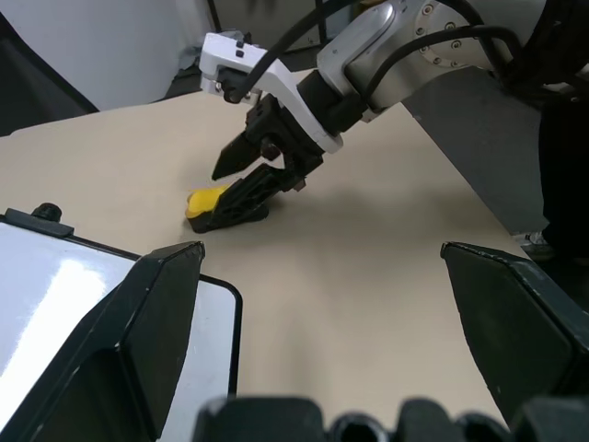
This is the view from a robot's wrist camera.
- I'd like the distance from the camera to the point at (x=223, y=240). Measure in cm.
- Approx. 32.4 cm
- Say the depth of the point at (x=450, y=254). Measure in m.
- Approx. 0.101 m
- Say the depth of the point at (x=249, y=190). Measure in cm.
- Approx. 30.1 cm
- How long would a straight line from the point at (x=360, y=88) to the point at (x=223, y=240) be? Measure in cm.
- Approx. 17.0 cm
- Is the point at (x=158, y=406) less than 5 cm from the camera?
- No
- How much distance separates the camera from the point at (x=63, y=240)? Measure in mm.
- Approx. 191 mm
